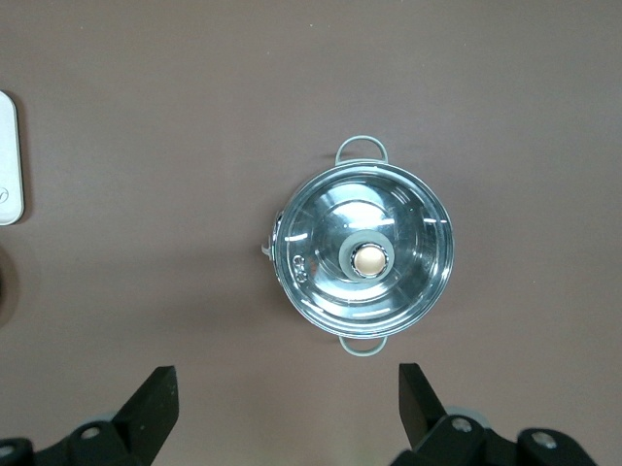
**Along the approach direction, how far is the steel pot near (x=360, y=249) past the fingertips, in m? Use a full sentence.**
Depth-wise, along the approach, the steel pot near (x=360, y=249) lies in front of the fingers by 0.298 metres.

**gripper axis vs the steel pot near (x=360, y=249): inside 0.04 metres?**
no

